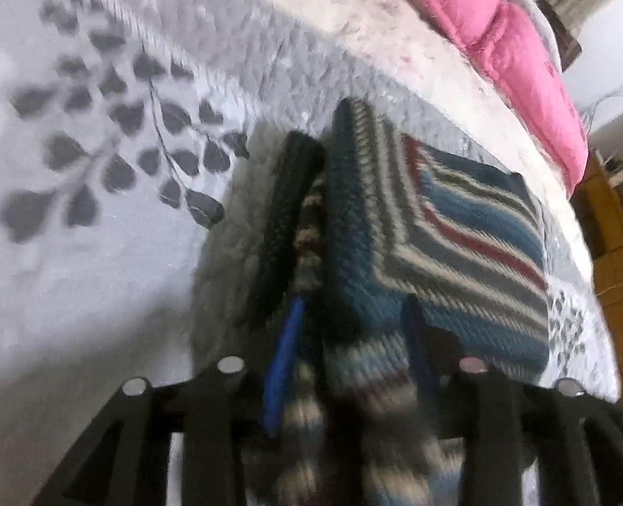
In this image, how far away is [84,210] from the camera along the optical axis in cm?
12.3

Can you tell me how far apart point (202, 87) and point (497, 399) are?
236mm

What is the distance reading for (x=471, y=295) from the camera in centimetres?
18.2

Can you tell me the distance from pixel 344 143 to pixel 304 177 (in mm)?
39

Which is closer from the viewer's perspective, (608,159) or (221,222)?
(221,222)

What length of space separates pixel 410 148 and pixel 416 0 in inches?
23.69

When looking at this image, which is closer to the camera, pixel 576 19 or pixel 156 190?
pixel 156 190

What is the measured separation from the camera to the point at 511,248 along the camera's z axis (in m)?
0.222

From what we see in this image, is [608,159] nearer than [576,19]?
No

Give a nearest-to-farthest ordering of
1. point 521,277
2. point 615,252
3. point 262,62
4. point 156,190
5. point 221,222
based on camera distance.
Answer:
1. point 156,190
2. point 221,222
3. point 521,277
4. point 262,62
5. point 615,252

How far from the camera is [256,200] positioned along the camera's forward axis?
20.7 cm

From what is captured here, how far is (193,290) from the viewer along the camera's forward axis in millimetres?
158

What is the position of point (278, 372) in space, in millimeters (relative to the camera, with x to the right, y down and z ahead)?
(-10, 33, 86)

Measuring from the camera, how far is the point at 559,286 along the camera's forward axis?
41.6 centimetres

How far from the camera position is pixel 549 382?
0.317m

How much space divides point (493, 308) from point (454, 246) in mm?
50

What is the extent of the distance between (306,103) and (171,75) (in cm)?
12.4

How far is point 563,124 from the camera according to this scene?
713 millimetres

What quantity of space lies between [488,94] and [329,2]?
455 mm

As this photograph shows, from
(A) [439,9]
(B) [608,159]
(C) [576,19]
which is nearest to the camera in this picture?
(A) [439,9]

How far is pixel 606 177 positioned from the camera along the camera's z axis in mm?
1462

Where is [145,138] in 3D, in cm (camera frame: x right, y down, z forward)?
(-9.2, -5.9, 15.5)

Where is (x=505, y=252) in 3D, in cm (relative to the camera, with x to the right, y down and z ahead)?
(14.5, 0.2, 21.8)
